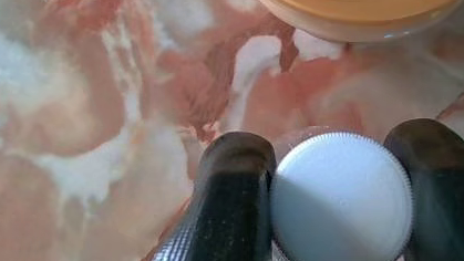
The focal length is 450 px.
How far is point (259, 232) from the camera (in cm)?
7.2
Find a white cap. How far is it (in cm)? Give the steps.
Pixel: (341, 189)
Edges: (271, 208), (412, 208)
Span in pixels = 412 - 271 = 141 px
Actual span ~ 2.6 cm
Depth = focal length * actual span / span in pixels = 450 * 2.6 / 141 = 8.3 cm
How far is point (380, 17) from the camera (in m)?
0.184
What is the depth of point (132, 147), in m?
0.227
